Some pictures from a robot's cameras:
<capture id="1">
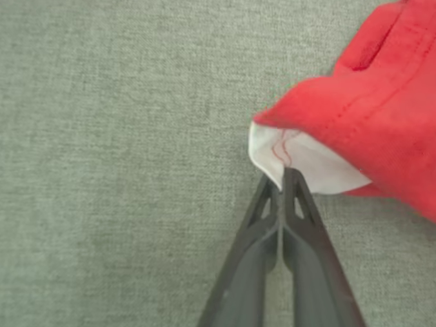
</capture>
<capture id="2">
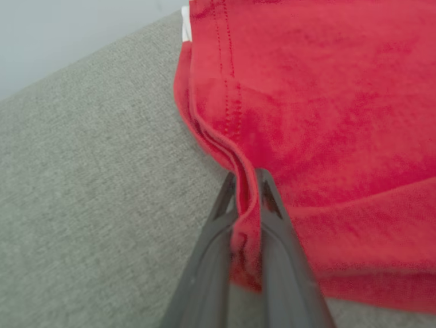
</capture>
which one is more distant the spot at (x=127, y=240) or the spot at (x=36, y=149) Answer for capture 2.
It would be the spot at (x=36, y=149).
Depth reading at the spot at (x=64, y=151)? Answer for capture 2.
I'd say 0.117 m.
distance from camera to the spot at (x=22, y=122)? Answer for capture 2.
Somewhere near 0.137 m.
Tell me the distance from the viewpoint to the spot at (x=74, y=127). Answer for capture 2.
Roughly 0.123 m.
